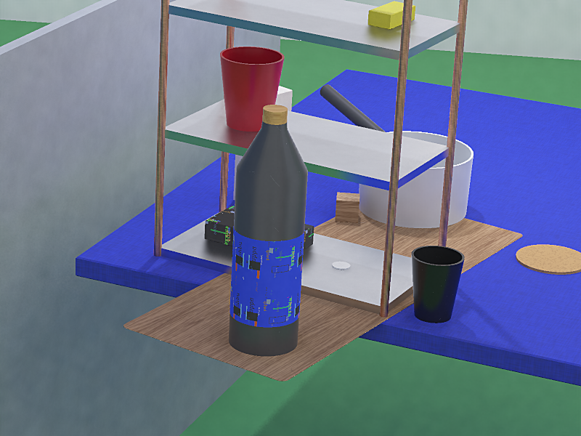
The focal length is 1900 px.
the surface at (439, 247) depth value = 2.52 meters
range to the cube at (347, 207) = 2.81 meters
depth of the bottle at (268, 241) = 2.31 meters
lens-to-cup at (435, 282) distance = 2.47 meters
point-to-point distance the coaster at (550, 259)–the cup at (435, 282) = 0.31 meters
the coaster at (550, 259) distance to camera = 2.72 meters
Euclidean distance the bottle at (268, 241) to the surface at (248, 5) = 0.39 meters
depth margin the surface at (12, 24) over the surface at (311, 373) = 2.25 meters
